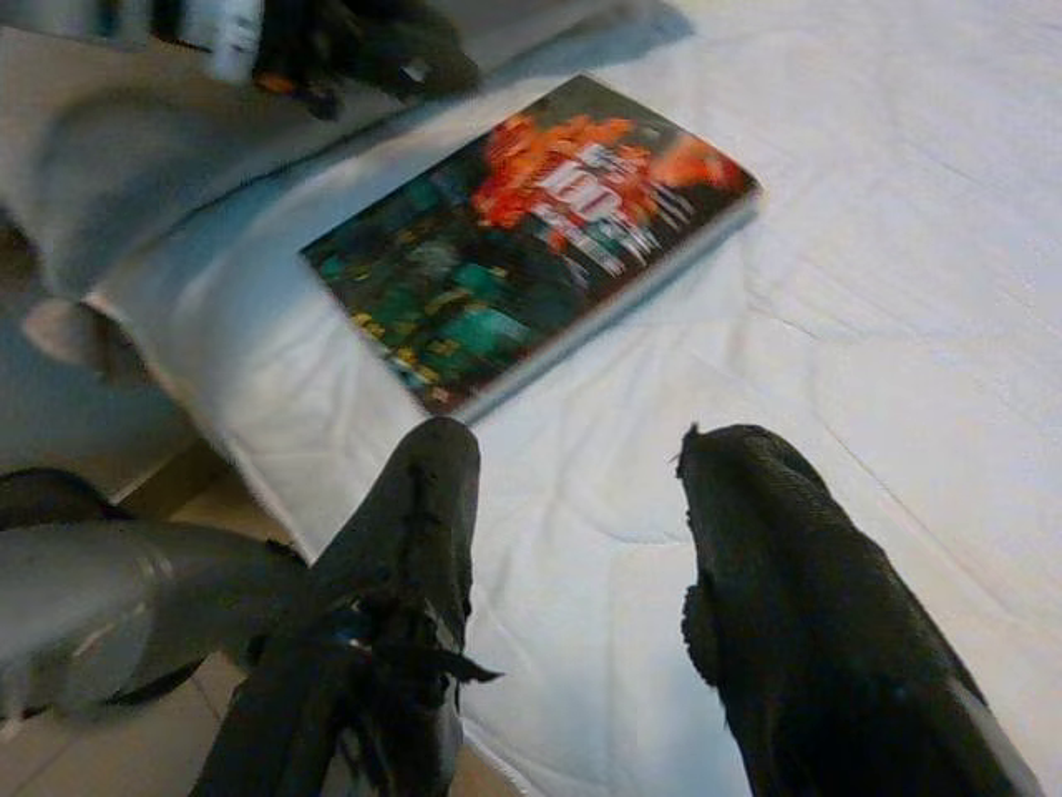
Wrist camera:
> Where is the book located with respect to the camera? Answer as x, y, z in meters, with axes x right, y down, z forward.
(-0.011, -0.071, 0.338)
